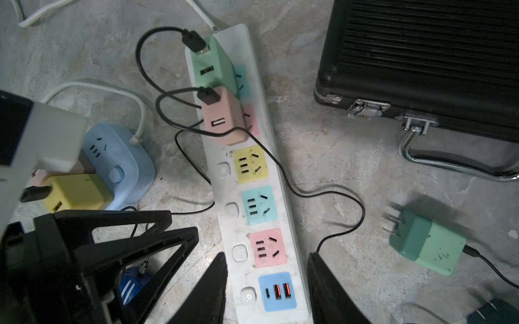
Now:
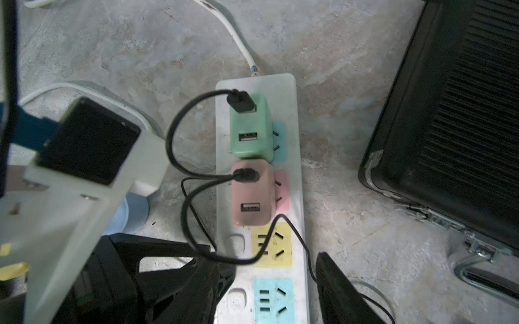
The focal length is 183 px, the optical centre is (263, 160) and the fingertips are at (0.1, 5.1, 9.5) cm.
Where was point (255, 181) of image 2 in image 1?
[217, 100]
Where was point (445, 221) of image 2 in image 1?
[376, 105]
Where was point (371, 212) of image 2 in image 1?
[332, 127]
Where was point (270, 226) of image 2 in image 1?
[248, 151]
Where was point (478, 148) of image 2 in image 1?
[388, 36]
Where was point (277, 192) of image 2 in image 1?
[247, 122]
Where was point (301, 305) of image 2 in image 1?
[280, 203]
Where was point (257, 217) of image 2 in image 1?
[224, 128]
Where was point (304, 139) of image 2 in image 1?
[267, 80]
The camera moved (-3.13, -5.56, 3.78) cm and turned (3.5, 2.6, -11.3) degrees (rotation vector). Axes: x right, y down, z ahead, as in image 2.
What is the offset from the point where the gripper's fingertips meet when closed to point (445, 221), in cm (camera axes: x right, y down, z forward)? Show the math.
Same point in image 1: (376, 105)
Lens distortion: small, but non-square pixels can throw off triangulation
Depth by eye ≈ 13.7 cm
Right of the camera ≈ 13.7 cm
Down from the camera ≈ 4.3 cm
From the fingertips = (right, down, depth) - fingertips = (13.7, 4.3, 13.7) - (0.1, 5.1, 9.5) = (13.6, -0.8, 4.2) cm
Would closing now pinch that exact spot? no
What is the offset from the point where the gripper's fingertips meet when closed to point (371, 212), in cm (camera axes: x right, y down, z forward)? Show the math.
Same point in image 1: (332, 127)
Lens distortion: small, but non-square pixels can throw off triangulation
Depth by eye ≈ 17.8 cm
Right of the camera ≈ 10.5 cm
Down from the camera ≈ 4.8 cm
From the fingertips = (right, down, depth) - fingertips = (10.5, 4.8, 17.8) - (0.1, 5.1, 9.5) = (10.4, -0.3, 8.3) cm
Would closing now pinch that exact spot? no
